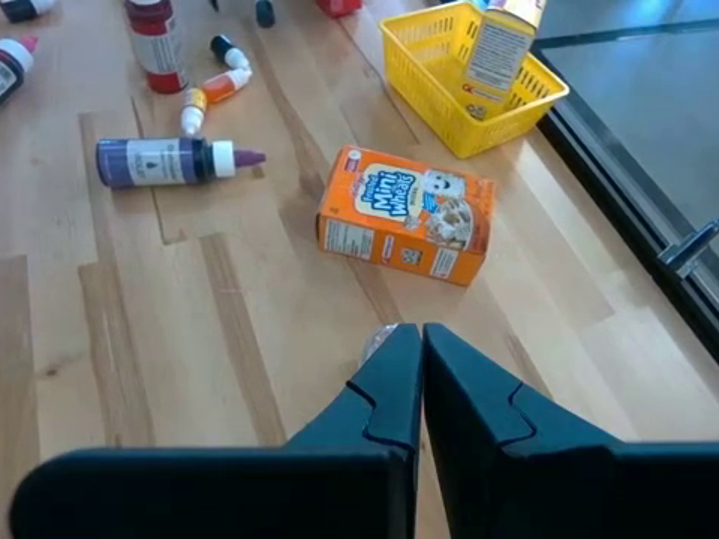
The spot at (x=691, y=44) to the spot at (x=57, y=419), how far, in cm? Tell me briefly.
My estimate is 284.3 centimeters.
How long would a straight line from the spot at (x=62, y=360) to the spot at (x=66, y=83) be, in cm? Tell me briefly.
26.6 centimeters
Find the depth of the spot at (x=57, y=419). (Unit: cm) Tell me briefly.
I'd say 29.2 centimeters.
In terms of depth, which comes first from the camera: the spot at (x=62, y=360) or the spot at (x=313, y=222)? Tell me briefly.
That's the spot at (x=62, y=360).
Ranking the spot at (x=122, y=384) and the spot at (x=691, y=44) by distance from the camera, which comes out farther? Tell me briefly.
That's the spot at (x=691, y=44).
